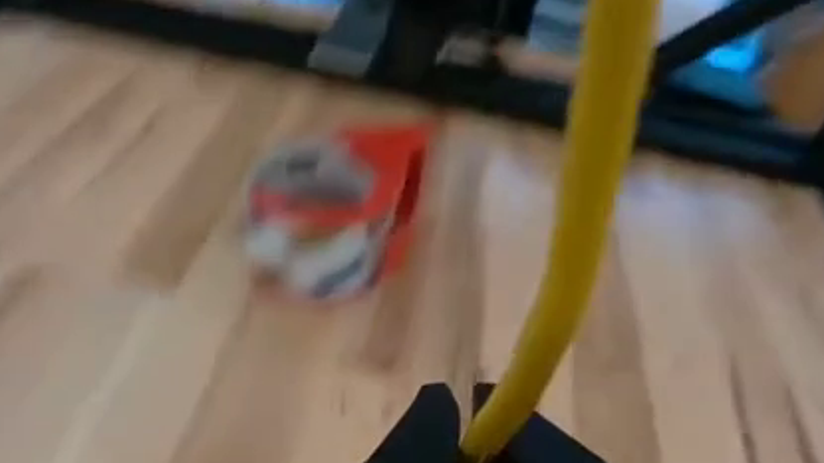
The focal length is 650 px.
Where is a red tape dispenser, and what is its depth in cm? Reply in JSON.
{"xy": [334, 187], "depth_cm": 38.8}
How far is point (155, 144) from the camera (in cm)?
45.1
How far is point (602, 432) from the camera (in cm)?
32.4
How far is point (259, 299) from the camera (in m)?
0.356
